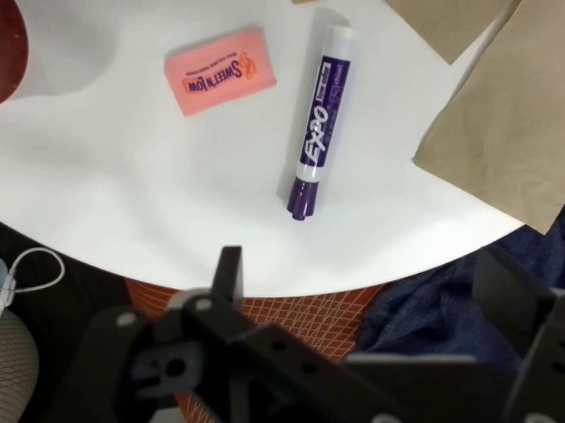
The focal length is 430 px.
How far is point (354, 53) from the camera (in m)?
0.26
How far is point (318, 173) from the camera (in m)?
0.28
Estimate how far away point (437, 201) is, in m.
0.30
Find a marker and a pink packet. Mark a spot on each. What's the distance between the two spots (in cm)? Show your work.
Marker: pixel (339, 34), depth ~ 24.8 cm
Pink packet: pixel (222, 71), depth ~ 25.9 cm
Offset across the image ~ 7.1 cm
Depth offset = 25.9 - 24.8 = 1.1 cm
Distance = sqrt(offset across the image**2 + depth offset**2) = sqrt(7.1**2 + 1.1**2) = 7.2 cm
